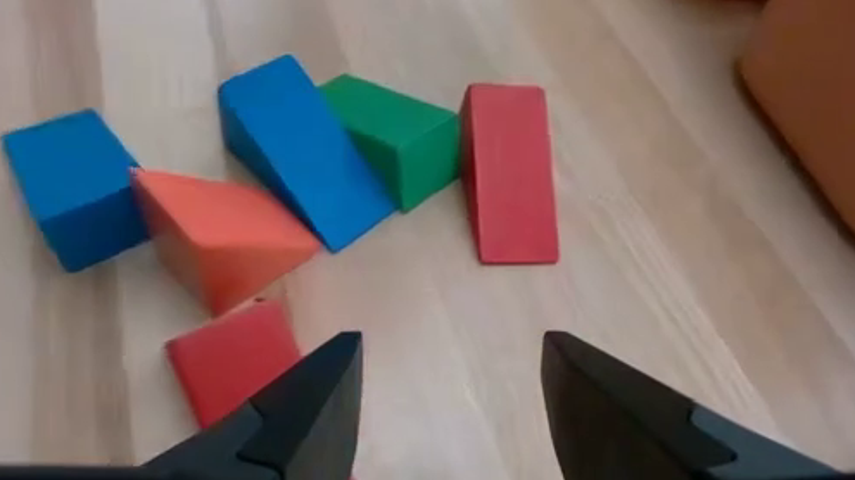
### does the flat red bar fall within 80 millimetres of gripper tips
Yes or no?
no

